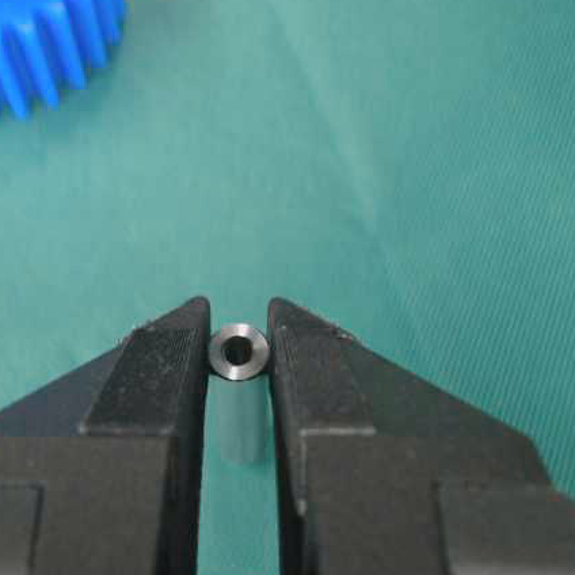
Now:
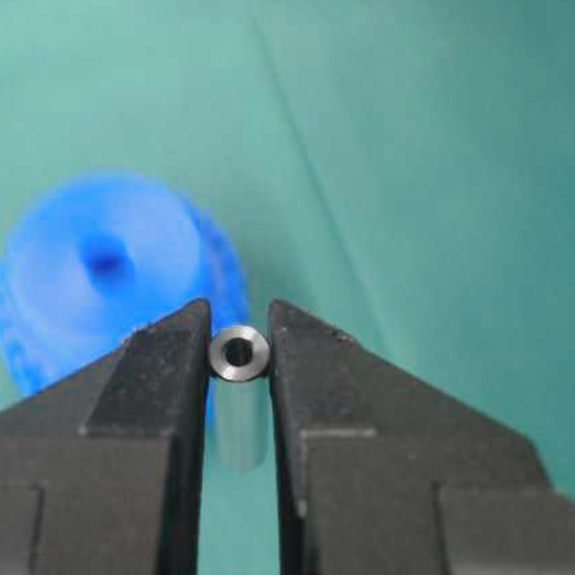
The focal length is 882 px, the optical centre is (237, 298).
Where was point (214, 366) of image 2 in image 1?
moved
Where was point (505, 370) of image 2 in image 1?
[414, 44]
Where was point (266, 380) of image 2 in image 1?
moved
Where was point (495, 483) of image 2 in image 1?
on the gripper
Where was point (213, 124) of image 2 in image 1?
out of view
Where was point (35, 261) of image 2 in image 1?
out of view
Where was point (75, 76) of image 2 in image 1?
out of view
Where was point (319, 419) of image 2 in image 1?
on the gripper
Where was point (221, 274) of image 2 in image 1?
out of view
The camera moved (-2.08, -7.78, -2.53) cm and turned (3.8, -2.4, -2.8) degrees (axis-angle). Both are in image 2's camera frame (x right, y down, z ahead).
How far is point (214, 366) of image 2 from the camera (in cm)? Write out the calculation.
In image 1: it moved, so can't triangulate
Estimated depth: about 14.3 cm
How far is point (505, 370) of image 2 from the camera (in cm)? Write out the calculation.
In image 1: (414, 44)
Lens distortion: small
With the camera's turn undone = (414, 44) rotated by (-3.8, 2.4, 2.8) degrees = (460, 114)
Parallax in y = 114 - 370 = -256 px
Pixels from centre = 114 - 298 = -184 px
Depth = (focal length * move down - pixels from centre * move ahead) / parallax = (882 * (-7.78) - (-184) * (-2.53)) / (-256) = (-6861.96 - 465.52) / (-256) = -7327.48 / (-256) = 28.6 cm
